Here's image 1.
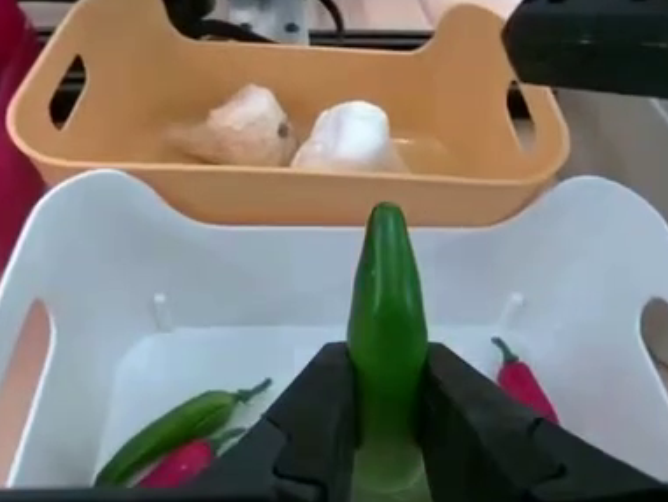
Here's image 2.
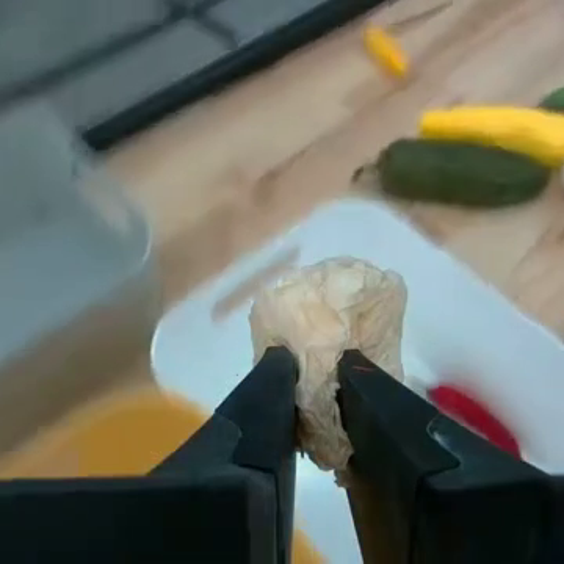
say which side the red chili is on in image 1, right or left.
Left.
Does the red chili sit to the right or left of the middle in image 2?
Right.
